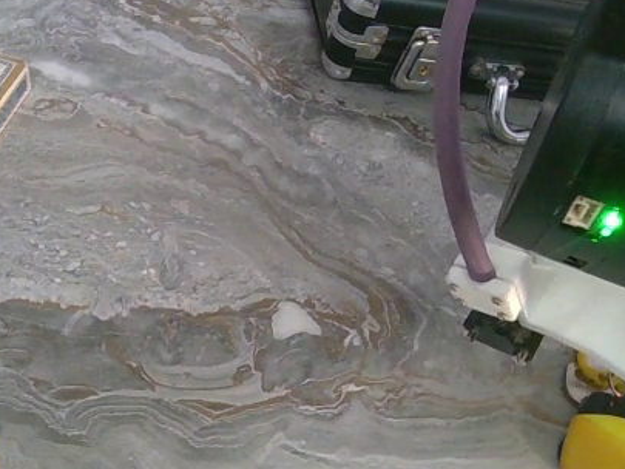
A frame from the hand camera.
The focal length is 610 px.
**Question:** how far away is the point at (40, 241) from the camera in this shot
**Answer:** 0.250 metres.

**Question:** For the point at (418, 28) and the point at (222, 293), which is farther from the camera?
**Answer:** The point at (418, 28).

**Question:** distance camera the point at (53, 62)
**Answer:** 0.310 metres.

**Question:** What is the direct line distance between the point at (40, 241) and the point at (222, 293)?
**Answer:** 0.081 metres.

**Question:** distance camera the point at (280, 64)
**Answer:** 0.359 metres.

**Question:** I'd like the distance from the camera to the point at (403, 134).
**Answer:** 0.352 metres.

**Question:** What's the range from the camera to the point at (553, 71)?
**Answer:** 0.375 metres.

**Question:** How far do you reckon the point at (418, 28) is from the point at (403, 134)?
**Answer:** 0.059 metres.

